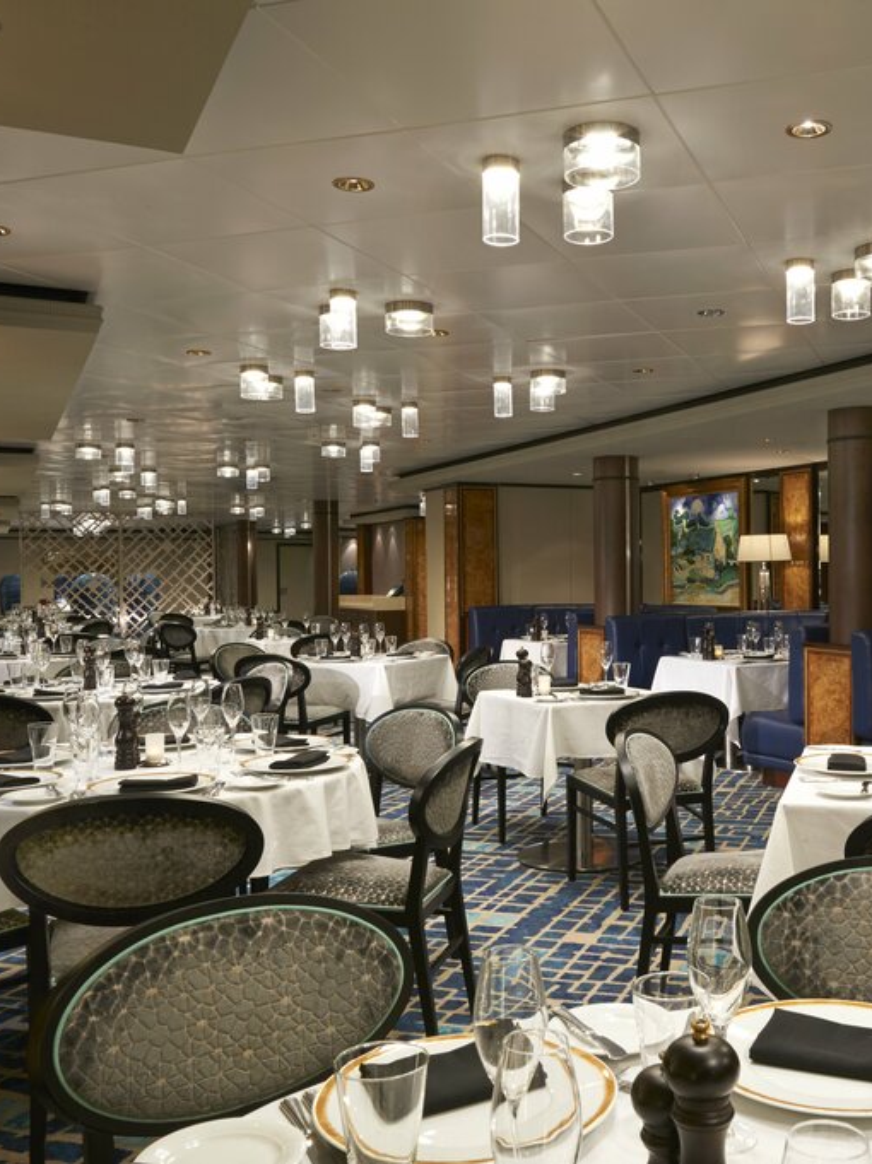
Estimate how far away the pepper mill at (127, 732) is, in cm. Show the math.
Endpoints: (127, 694), (127, 770)
Actual span: about 22.3 cm
Span in the image = 770 - 694 = 76 px
Focal length: about 1170 px
Depth = focal length * actual span / span in the image = 1170 * 22.3 / 76 = 343.3 cm
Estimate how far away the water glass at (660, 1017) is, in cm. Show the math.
Endpoints: (656, 971), (656, 1063)
Actual span: about 9.9 cm
Span in the image = 1063 - 971 = 92 px
Depth = focal length * actual span / span in the image = 1170 * 9.9 / 92 = 125.9 cm
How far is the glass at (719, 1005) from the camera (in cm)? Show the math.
Endpoints: (711, 895), (735, 1155)
Actual span: about 24.8 cm
Span in the image = sqrt((735 - 711)^2 + (1155 - 895)^2) = 261 px
Depth = focal length * actual span / span in the image = 1170 * 24.8 / 261 = 111.2 cm
